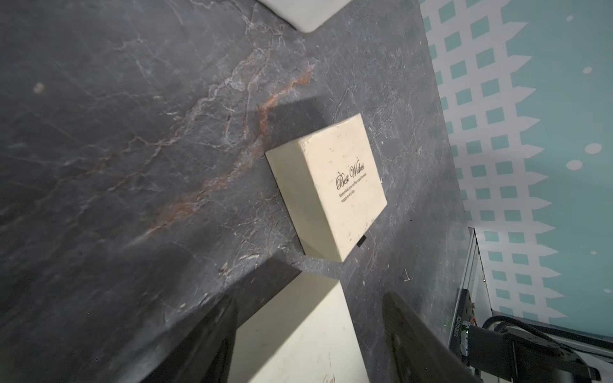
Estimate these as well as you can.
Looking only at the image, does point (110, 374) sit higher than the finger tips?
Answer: No.
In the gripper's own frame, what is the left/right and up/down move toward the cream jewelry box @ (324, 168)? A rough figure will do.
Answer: Shift 1 cm to the right and 4 cm up.
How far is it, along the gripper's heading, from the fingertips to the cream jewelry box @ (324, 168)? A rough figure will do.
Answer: That'd be 7 cm.
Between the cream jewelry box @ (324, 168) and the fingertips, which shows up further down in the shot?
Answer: The fingertips are further down in the shot.
